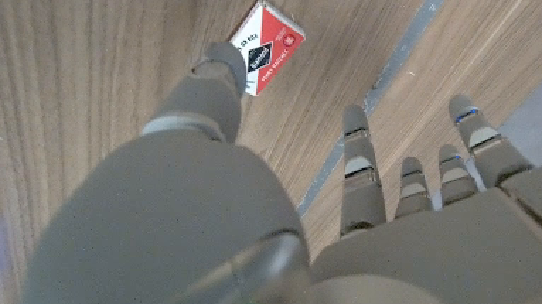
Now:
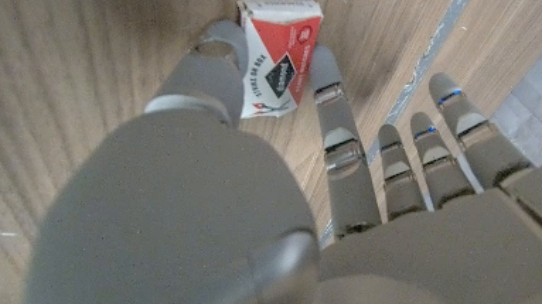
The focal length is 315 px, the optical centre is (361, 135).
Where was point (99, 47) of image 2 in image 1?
[97, 8]
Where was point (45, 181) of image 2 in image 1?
[35, 100]
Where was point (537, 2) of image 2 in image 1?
[487, 68]
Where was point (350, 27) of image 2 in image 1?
[299, 44]
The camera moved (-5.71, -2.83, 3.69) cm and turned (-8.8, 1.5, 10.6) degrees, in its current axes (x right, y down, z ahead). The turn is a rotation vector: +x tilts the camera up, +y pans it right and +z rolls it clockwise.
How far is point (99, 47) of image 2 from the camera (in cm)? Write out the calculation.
Same point in image 1: (97, 8)
Lens distortion: small, but non-square pixels can throw off triangulation
Estimated depth ≈ 11.0 cm
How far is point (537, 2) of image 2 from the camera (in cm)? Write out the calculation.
Same point in image 1: (487, 68)
Lens distortion: small, but non-square pixels can throw off triangulation
Estimated depth ≈ 30.4 cm
